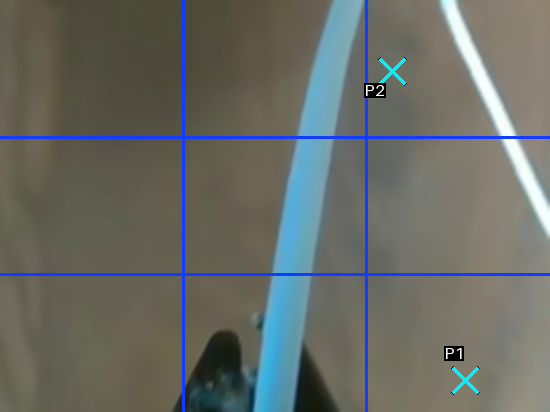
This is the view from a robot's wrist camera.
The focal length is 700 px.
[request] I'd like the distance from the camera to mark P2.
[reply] 28.0 centimeters
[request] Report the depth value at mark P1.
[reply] 28.6 centimeters
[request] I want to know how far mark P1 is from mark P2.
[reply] 12.6 centimeters
